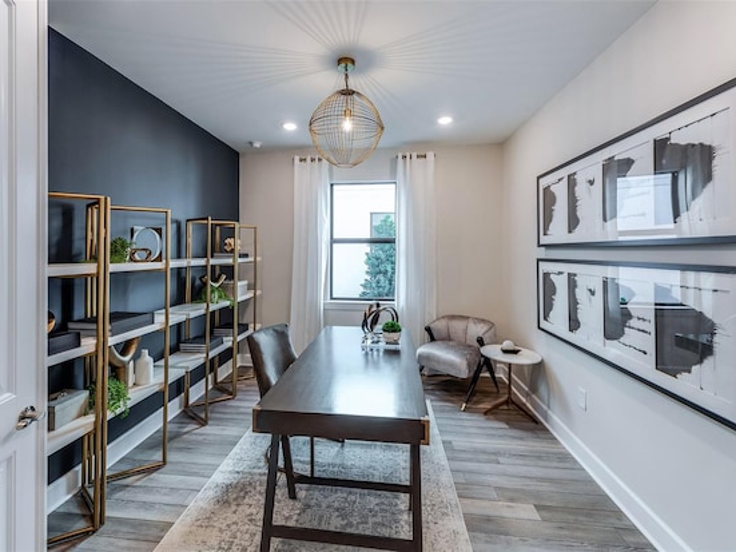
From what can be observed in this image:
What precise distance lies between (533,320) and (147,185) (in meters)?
3.42

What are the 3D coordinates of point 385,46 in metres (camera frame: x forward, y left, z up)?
(2.32, -0.10, 1.36)

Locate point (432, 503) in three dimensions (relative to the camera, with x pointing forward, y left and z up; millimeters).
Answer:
(2155, -347, -1246)

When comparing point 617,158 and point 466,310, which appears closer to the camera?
point 617,158

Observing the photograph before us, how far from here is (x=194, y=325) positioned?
3666 mm

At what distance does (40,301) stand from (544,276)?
3195 millimetres

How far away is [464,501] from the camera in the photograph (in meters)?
2.20

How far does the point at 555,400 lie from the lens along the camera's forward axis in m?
3.11

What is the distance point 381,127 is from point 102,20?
1.60 m

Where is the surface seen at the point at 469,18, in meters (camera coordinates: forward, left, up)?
(2.08, -0.53, 1.35)

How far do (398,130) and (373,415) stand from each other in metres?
3.08

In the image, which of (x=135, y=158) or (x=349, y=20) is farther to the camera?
(x=135, y=158)

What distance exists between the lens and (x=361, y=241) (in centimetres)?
476

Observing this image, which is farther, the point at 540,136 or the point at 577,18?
the point at 540,136

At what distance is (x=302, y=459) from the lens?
102 inches

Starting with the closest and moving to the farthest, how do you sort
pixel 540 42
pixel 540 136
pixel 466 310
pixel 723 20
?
pixel 723 20
pixel 540 42
pixel 540 136
pixel 466 310

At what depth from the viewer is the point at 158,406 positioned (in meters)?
3.02

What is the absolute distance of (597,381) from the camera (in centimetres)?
250

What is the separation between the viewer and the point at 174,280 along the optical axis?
11.0 feet

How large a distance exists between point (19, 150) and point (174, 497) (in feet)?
6.30

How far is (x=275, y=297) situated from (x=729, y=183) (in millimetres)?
4058

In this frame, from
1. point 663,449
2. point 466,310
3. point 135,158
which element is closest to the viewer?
point 663,449

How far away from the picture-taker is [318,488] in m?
2.26
